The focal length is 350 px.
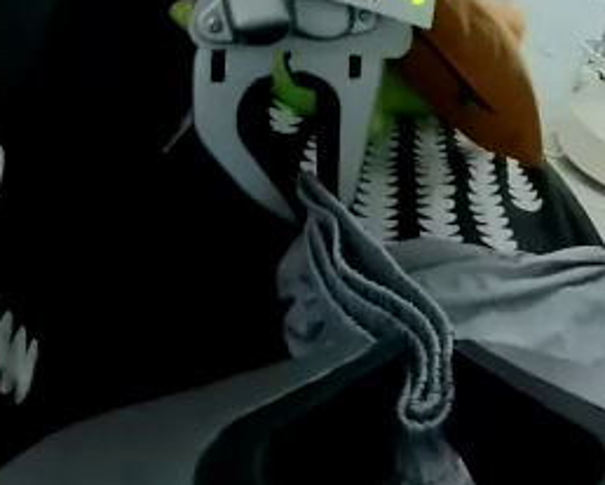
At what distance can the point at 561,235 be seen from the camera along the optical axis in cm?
33.1

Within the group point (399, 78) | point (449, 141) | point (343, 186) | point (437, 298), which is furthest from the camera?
point (449, 141)

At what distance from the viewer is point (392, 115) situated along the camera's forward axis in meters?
0.44

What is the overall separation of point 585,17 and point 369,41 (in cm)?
406.4

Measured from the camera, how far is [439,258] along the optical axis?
284mm

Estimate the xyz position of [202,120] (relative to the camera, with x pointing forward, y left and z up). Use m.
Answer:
(0.170, 0.050, 0.057)

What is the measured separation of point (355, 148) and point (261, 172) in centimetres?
5.2

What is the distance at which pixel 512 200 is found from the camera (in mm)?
370

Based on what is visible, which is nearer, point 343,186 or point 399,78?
point 343,186

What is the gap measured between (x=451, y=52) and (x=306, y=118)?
0.22 m

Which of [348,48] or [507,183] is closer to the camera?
[348,48]

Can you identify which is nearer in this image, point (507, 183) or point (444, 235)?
point (444, 235)

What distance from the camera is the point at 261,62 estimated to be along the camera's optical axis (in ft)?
0.50

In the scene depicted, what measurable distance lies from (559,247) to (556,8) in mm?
3722

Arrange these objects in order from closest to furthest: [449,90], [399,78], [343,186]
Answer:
[343,186]
[449,90]
[399,78]

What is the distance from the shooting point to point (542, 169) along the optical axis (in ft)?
1.34

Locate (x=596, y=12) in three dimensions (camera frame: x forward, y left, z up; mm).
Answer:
(2226, -2875, 2293)

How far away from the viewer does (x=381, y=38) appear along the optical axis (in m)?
0.15

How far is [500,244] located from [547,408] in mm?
302

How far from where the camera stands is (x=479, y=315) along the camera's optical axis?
25.7 centimetres

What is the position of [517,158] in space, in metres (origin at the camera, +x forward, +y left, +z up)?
(0.314, -0.221, 0.083)

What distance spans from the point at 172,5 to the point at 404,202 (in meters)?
0.34

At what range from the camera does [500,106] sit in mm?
280
